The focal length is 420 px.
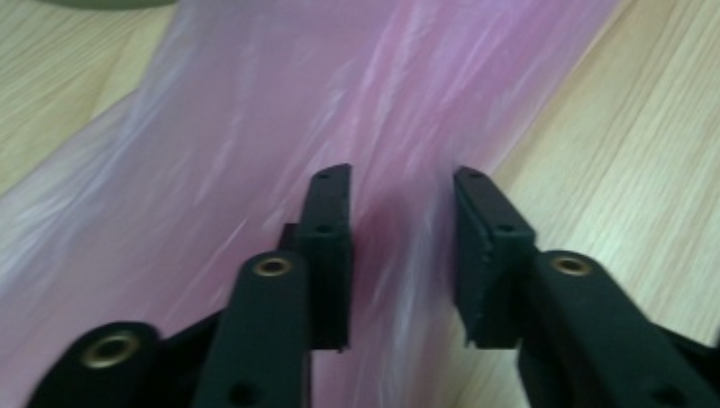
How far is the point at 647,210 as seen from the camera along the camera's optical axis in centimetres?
11.4

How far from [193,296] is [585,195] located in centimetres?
10.5

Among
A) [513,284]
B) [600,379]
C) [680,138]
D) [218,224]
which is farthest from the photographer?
[680,138]

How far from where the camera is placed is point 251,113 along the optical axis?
11.3cm

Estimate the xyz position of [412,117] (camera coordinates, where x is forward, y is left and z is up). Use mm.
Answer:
(106, -13, 22)

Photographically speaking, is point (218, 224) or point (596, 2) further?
point (596, 2)

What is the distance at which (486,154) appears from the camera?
10.3 cm

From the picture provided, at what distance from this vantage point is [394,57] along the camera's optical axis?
0.385 feet

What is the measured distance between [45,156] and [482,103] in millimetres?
126

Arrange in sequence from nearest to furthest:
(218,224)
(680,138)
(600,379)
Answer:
(600,379) → (218,224) → (680,138)

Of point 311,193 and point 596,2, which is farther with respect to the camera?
point 596,2

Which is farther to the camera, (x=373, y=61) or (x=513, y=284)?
(x=373, y=61)

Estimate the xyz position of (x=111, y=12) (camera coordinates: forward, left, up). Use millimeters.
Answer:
(143, 86, 66)

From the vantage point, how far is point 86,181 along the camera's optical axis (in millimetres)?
104

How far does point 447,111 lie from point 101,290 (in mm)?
92

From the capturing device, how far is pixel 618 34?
0.13 m

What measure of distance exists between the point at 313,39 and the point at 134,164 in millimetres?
61

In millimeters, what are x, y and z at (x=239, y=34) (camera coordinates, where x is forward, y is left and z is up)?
(126, 36, 52)

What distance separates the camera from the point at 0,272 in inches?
3.78

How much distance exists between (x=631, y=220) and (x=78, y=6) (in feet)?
0.62

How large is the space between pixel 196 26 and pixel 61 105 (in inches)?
1.94

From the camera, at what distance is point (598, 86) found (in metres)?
0.13

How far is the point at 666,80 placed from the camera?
0.13 meters
